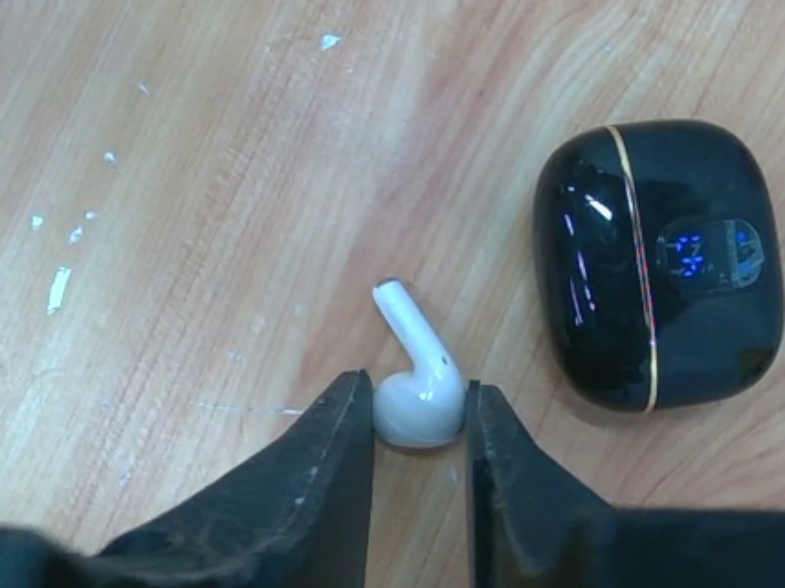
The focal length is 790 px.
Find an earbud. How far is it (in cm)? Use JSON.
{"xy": [417, 398], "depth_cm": 14.7}
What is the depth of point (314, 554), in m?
0.089
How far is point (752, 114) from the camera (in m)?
0.164
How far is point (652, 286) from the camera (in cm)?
13.7
